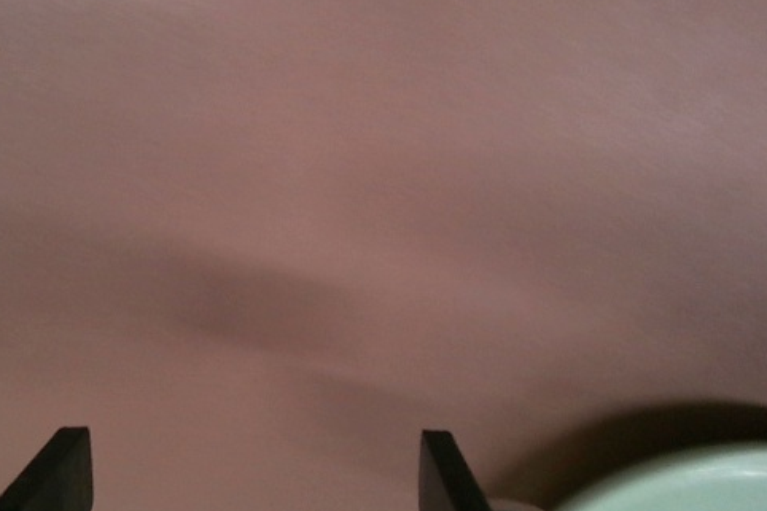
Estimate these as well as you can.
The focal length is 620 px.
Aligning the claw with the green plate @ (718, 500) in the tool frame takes 16.5 centimetres right and 3.9 centimetres down.
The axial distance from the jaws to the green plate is 5.6 centimetres.
